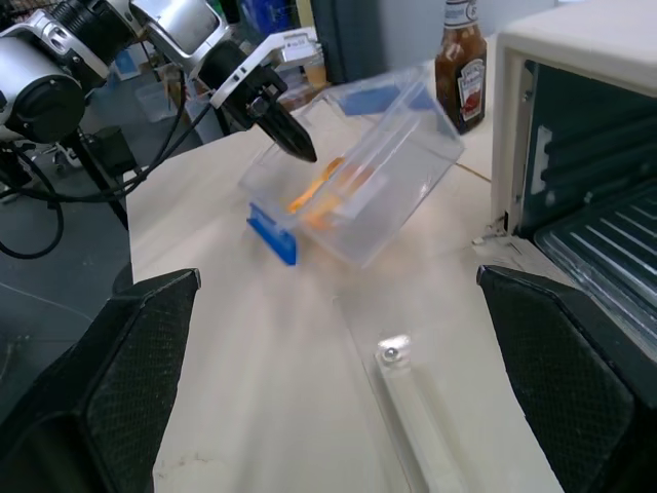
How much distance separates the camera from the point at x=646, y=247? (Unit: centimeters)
Close to 28.0 centimeters.
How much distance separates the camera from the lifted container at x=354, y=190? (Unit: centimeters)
Close to 31.4 centimeters.
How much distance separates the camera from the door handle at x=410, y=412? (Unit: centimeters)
Close to 25.7 centimeters.
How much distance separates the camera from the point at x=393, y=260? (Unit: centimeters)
Close to 37.6 centimeters.
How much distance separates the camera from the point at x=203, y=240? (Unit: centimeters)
Close to 46.8 centimeters.
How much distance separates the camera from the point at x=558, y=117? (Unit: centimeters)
Close to 26.9 centimeters.
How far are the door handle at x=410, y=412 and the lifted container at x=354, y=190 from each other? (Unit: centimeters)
Approximately 16.2 centimeters.
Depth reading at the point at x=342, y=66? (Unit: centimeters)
I'd say 105.2 centimeters.
